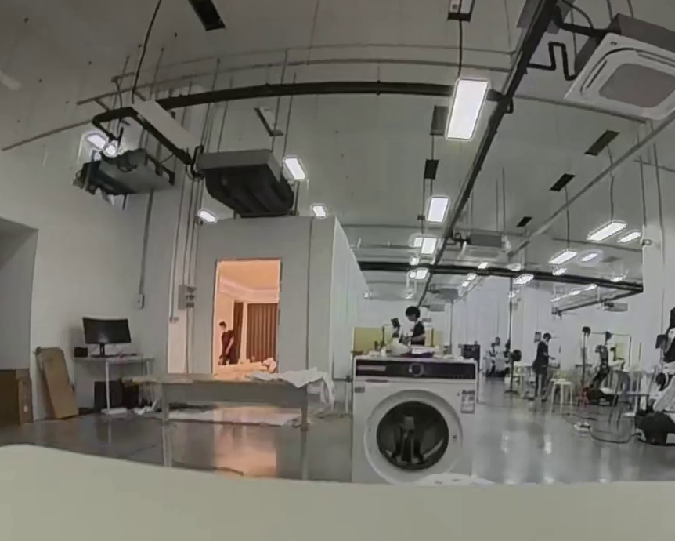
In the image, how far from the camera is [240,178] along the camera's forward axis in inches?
246.98

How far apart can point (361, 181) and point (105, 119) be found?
5.554 metres

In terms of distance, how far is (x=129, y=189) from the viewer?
6707mm

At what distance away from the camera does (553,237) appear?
27.557ft

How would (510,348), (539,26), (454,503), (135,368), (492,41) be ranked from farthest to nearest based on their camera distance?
(510,348) → (135,368) → (492,41) → (539,26) → (454,503)

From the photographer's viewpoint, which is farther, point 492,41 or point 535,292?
point 535,292

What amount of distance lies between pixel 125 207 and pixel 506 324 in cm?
690.2

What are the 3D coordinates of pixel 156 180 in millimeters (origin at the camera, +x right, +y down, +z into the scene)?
(-2742, -1469, 6531)

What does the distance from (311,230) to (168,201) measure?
2.370 meters

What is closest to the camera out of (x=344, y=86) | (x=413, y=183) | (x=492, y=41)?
(x=344, y=86)

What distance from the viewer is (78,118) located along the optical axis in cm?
745.8

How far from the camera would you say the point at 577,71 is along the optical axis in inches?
130.75

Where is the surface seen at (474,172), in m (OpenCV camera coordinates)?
(2.021, -1.585, 6.642)

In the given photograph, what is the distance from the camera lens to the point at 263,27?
19.199ft

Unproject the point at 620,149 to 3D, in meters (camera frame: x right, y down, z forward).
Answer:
(5.300, -2.729, 7.498)

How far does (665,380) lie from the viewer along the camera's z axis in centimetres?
390.8

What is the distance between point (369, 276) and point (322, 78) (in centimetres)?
371.1

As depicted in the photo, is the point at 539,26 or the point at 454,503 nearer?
the point at 454,503

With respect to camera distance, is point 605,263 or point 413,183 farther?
point 413,183

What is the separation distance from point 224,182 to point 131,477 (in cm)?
586.3

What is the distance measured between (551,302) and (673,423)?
4.256 meters

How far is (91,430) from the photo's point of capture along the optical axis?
4264mm

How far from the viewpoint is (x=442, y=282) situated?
813.8 cm
